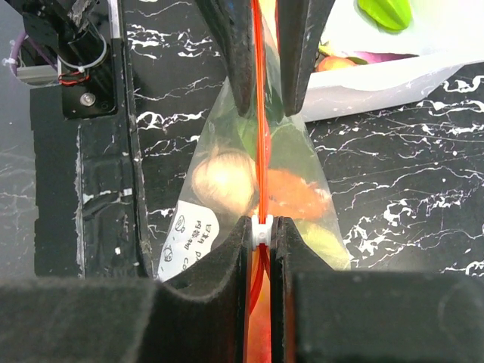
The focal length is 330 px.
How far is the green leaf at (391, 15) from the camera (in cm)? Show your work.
Real size ≈ 6.4 cm
Edges: (368, 15), (411, 15)
Size in the image = 411 - 368 = 43 px
Depth = focal length × real size / size in the image = 330 × 6.4 / 43 = 49.1 cm
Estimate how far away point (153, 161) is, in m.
0.438
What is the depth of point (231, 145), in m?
0.184
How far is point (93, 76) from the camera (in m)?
0.456
